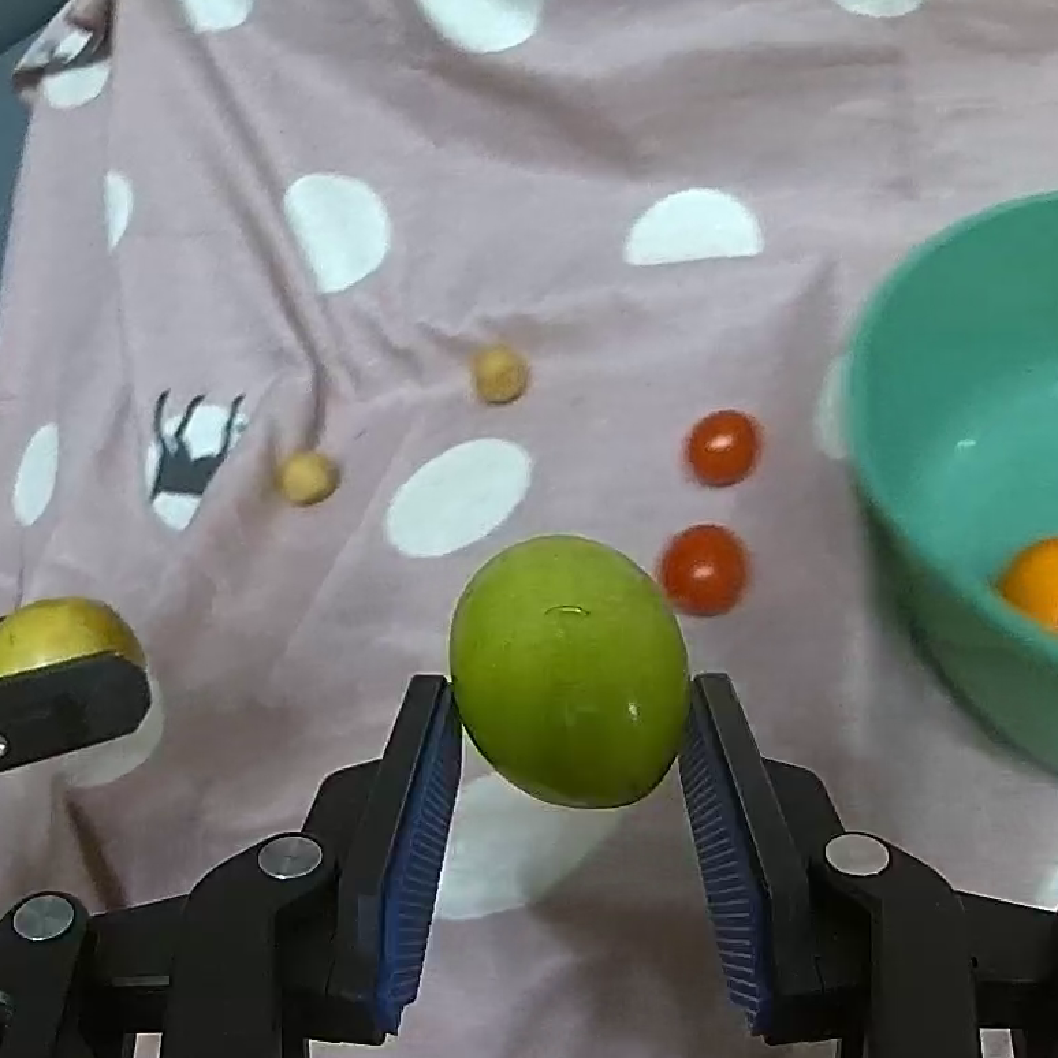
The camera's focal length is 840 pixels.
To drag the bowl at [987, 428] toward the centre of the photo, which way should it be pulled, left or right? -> left
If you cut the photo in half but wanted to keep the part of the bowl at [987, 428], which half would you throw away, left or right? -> left
